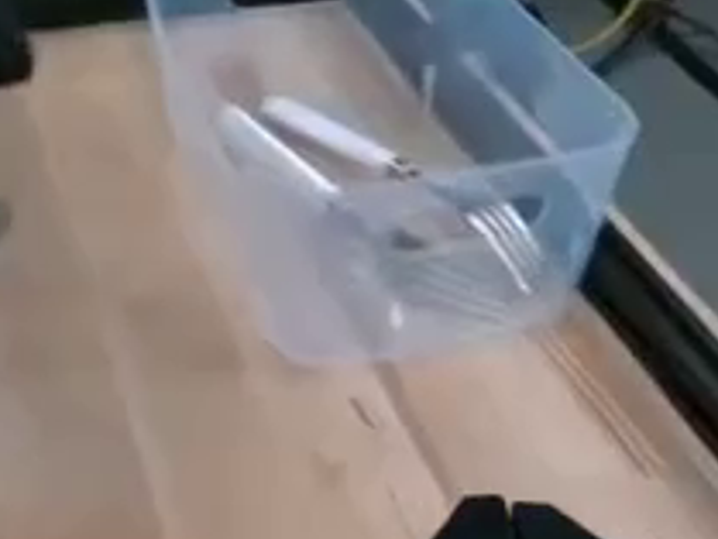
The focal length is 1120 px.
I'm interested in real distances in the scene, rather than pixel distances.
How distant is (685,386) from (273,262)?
154 mm

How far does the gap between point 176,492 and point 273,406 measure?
0.163ft

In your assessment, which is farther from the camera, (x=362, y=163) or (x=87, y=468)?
(x=362, y=163)

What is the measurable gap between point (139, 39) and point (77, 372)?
0.850 feet

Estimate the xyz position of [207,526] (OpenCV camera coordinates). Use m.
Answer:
(-0.047, 0.080, 0.344)

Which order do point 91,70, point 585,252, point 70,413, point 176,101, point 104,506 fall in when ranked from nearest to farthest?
point 104,506 → point 70,413 → point 585,252 → point 176,101 → point 91,70

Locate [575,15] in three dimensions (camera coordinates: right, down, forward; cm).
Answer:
(53.9, -62.6, 279.0)

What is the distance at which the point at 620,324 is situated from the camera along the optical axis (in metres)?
0.426

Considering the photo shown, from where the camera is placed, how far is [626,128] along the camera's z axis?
0.389m

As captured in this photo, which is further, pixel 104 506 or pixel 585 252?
pixel 585 252

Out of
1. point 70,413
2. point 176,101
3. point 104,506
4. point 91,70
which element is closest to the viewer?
point 104,506

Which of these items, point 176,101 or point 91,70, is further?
point 91,70

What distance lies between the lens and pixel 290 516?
0.349m

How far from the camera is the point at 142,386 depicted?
15.50 inches

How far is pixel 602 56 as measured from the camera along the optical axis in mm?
2601

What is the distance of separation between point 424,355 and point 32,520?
150 mm

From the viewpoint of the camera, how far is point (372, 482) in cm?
36.3

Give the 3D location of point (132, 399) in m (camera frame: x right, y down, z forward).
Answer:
(-0.078, 0.046, 0.387)

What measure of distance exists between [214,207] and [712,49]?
7.989ft

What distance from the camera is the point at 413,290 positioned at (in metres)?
0.395

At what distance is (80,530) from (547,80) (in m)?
0.244

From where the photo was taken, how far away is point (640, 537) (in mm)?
348

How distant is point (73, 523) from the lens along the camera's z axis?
0.343m
